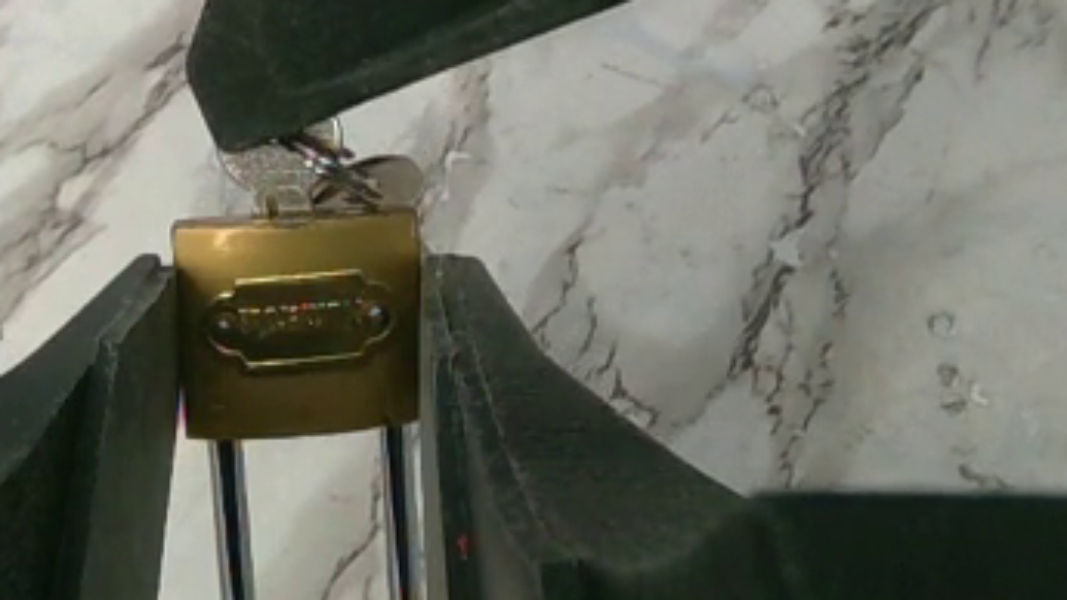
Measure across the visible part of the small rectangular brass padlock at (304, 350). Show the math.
True size ≈ 2.6 cm
Opposite edges: (296, 219), (310, 435)
Size in pixels = √((310 - 296)² + (435 - 219)²) = 216 px
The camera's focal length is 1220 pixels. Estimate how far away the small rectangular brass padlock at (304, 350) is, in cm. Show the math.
Distance from the camera = focal length × true size / size in pixels = 1220 × 2.6 / 216 = 14.7 cm
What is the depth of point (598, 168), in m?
0.320
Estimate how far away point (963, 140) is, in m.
0.292
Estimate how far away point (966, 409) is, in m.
0.261
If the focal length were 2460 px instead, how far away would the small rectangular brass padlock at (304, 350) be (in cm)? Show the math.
Distance from the camera = focal length × true size / size in pixels = 2460 × 2.6 / 216 = 29.6 cm
